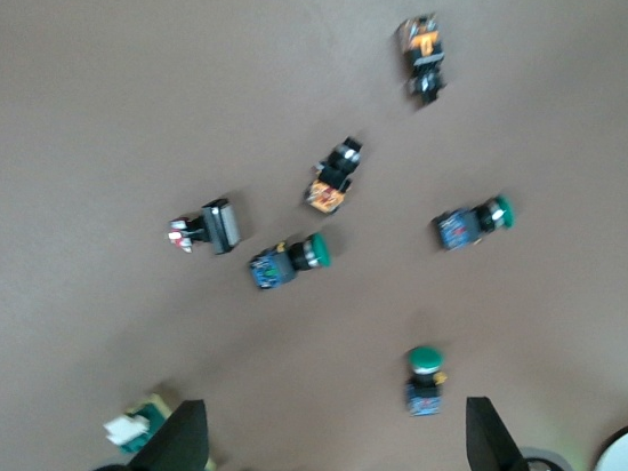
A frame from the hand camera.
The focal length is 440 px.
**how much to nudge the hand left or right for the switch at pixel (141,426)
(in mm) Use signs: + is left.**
+222

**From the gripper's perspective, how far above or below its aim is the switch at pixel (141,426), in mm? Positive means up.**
-163

